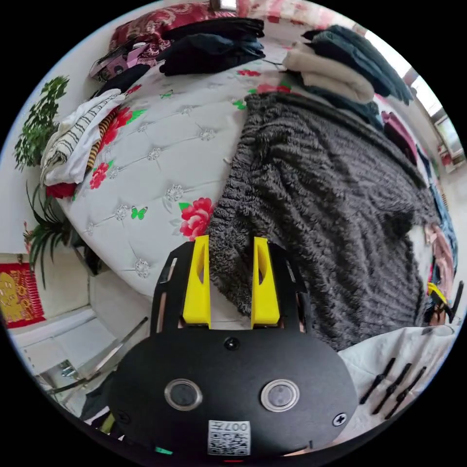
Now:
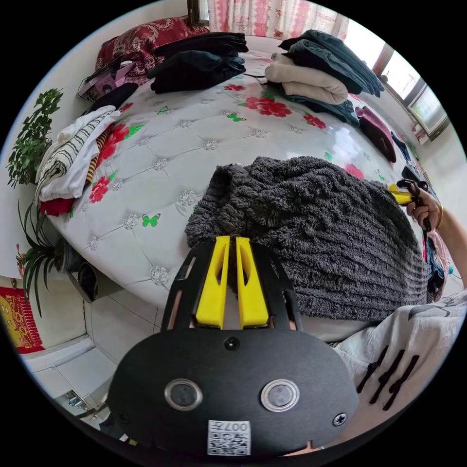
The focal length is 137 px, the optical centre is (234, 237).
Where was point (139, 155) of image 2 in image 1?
[136, 143]
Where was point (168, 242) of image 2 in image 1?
[152, 237]
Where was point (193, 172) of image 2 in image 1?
[184, 165]
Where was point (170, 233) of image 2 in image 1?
[155, 228]
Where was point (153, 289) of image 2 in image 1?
[138, 280]
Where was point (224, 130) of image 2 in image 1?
[225, 118]
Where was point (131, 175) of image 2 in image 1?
[126, 164]
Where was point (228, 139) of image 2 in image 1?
[228, 129]
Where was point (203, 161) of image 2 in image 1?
[196, 153]
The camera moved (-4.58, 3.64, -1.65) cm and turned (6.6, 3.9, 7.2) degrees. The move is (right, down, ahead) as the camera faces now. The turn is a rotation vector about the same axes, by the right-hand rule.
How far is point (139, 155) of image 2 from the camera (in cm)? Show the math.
Same point in image 1: (136, 143)
Lens distortion: too large to triangulate
Estimated depth ≈ 27.2 cm
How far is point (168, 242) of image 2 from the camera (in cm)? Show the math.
Same point in image 1: (152, 237)
Lens distortion: too large to triangulate
Estimated depth ≈ 23.0 cm
